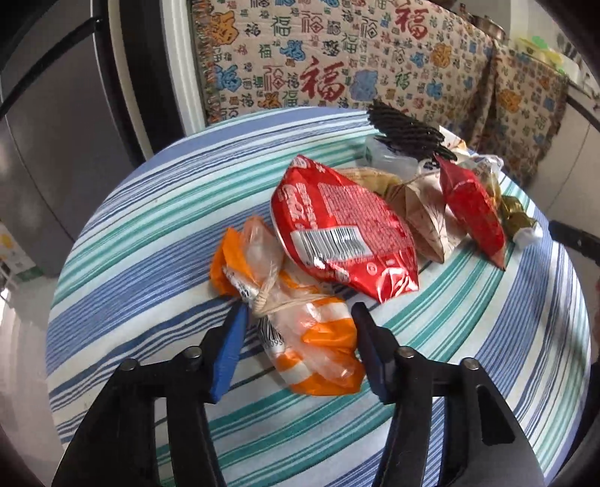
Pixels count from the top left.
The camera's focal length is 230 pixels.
> Is the barcode located at 332,244 more remote from the camera than the long red wrapper located at 472,209? (Y/N)
N
> Does the camera see the beige patterned packet located at 423,213 from a shorter distance than the round striped table located at 149,232? (Y/N)
Y
> Estimate how far the barcode located at 332,244 lies from the beige patterned packet located at 423,213 in the physical scene. I need it in millimeters.
81
> I'd like to know the distance between the round striped table located at 149,232 and the long red wrapper located at 472,209. I need it in millimeters.
262
